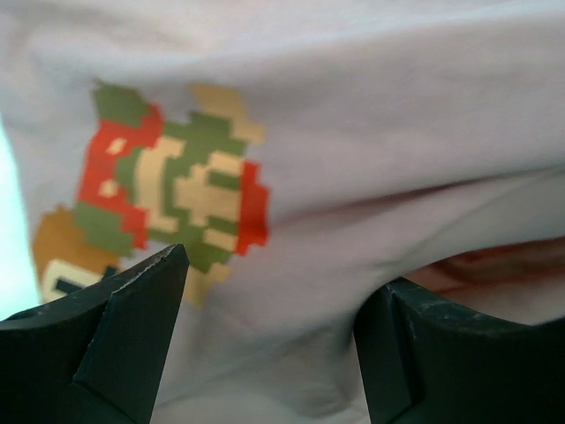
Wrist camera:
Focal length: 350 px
(1) How far in front of the end effector tip, along its axis, is the t-shirt @ column 327, row 147? No need to be exact.
Solution: 13 mm
(2) How far should the hand move laterally to line up with the t-shirt @ column 327, row 147?
(A) right by 23 mm
(B) left by 23 mm
Solution: (A) right by 23 mm
